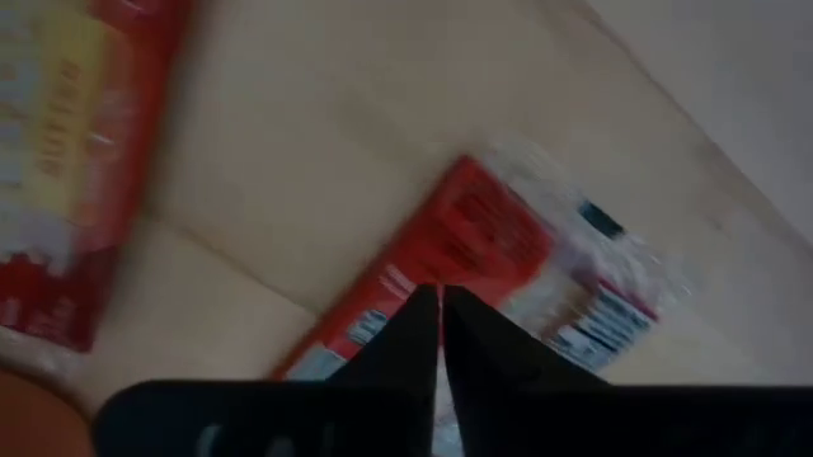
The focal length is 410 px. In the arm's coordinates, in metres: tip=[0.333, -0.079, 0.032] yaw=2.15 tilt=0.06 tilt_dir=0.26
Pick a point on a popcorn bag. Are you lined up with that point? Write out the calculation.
Popcorn bag: at (89, 50)
Going straight down, the gripper lands at: (441, 249)
Error right in the image ~ -0.095 m
Error up in the image ~ 0.062 m
Image right, in the arm's axes = (cos(yaw), sin(yaw)) = (cos(2.15), sin(2.15)) = (-0.547, 0.837)
Image up, in the arm's axes = (-sin(yaw), cos(yaw)) = (-0.837, -0.547)
Move = error right * image right + error up * image up = -0.095 * (-0.547, 0.837) + 0.062 * (-0.837, -0.547) = (0.000, -0.113) m
Goal = tip + move = (0.333, -0.079) + (0.000, -0.113) = (0.333, -0.192) m
Distance to move = sqrt(0.000**2 + (-0.113)**2) = 0.113 m
Lined up (within 0.02 m)? 0.113 >= 0.02, so no
